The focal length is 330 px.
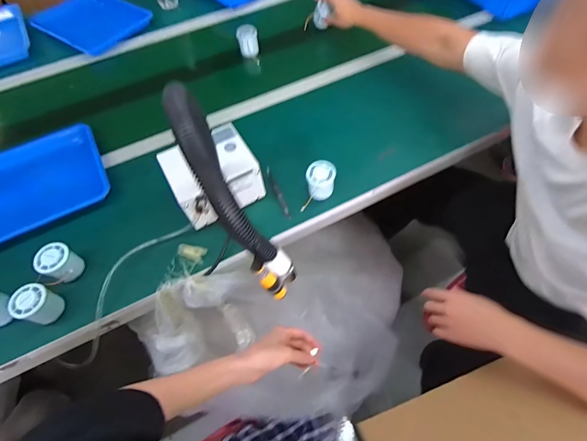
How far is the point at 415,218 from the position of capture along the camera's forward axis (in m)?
1.139

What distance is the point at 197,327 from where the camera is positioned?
0.708 meters

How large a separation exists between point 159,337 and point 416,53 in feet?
2.724

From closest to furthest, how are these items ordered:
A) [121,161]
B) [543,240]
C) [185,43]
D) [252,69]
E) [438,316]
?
[438,316]
[543,240]
[121,161]
[252,69]
[185,43]

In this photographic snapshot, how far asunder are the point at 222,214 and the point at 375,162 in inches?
18.64

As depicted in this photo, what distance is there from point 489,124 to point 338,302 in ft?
1.846

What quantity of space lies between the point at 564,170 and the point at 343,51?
2.412 ft

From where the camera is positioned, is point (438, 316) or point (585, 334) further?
point (585, 334)

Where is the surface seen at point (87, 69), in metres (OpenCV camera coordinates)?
(-0.623, -0.457, 1.046)

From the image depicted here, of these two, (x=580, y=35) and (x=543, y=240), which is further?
(x=543, y=240)

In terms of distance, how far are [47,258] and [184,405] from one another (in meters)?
0.393

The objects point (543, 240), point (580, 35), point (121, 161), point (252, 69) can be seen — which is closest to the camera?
point (580, 35)

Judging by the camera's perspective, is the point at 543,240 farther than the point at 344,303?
No

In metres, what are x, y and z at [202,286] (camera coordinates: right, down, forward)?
(-0.173, 0.125, 0.648)

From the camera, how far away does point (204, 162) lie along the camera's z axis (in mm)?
339

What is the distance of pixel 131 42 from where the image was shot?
1098 millimetres

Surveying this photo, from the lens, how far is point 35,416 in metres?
1.190

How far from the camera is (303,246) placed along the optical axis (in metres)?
0.864

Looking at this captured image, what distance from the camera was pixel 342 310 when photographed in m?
0.899

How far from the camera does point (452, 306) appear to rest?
0.537 meters

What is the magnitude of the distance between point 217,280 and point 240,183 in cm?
19.5

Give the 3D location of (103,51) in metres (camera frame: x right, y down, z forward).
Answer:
(-0.574, -0.510, 1.038)

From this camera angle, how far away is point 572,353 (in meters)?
0.436
